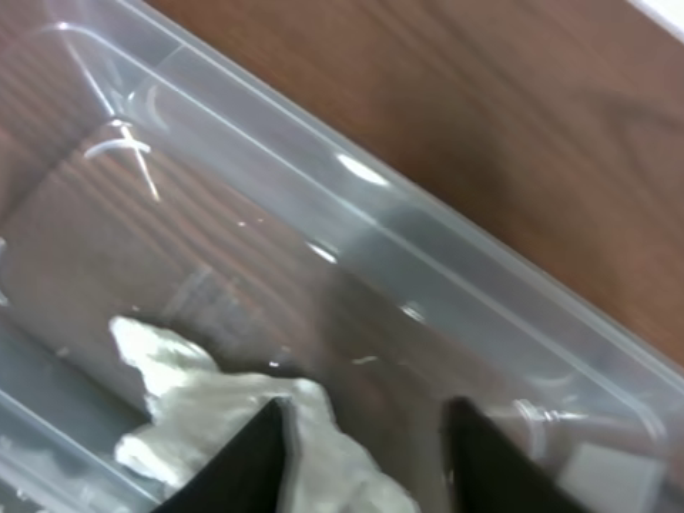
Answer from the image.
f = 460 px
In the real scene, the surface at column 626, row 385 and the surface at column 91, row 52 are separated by 0.260 metres, point to point.
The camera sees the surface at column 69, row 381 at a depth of 0.215 metres.
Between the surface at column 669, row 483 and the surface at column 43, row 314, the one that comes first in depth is the surface at column 669, row 483.
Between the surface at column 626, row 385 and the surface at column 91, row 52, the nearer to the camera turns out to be the surface at column 626, row 385.
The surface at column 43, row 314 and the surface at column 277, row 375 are 0.112 metres apart.
